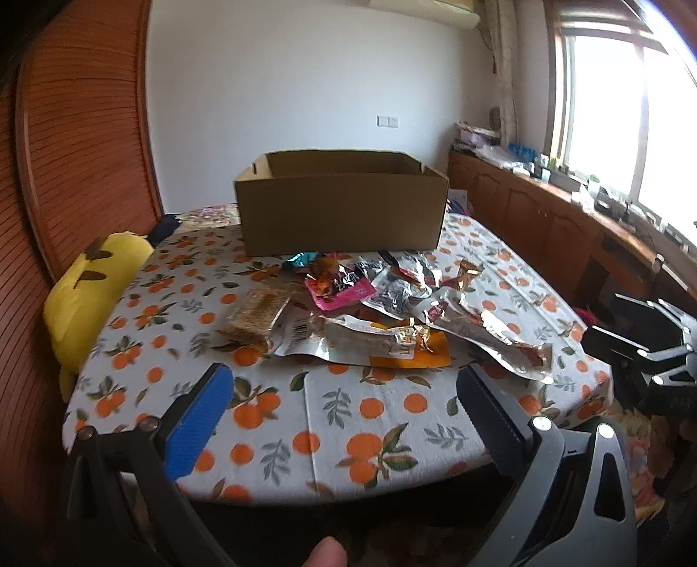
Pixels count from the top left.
1. Quick one: depth of pixel x=444, y=166? No need to be exact.
Roughly 2.1 m.
2. Is pixel x=542, y=172 or pixel x=286, y=350 the nearer one?
Going with pixel x=286, y=350.
3. the depth at pixel x=517, y=206? No need to be exact.
Approximately 1.4 m.
4. Looking at this photo, what's the depth of pixel x=232, y=140? No need to be exact.
The depth is 1.7 m.
